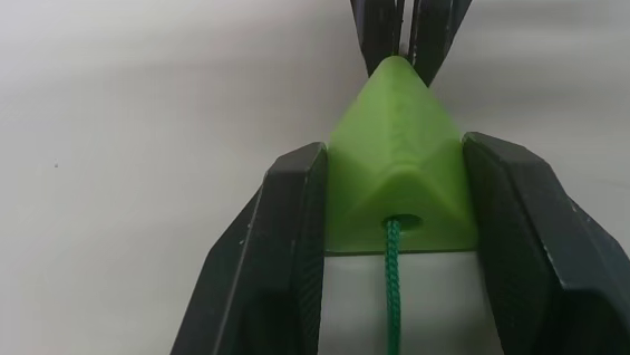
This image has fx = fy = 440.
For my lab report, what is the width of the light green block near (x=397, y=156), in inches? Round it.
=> About 1 inch.
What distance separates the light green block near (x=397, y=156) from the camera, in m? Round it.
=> Roughly 0.08 metres.
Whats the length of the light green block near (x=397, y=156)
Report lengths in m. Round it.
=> I make the light green block near (x=397, y=156) about 0.04 metres.
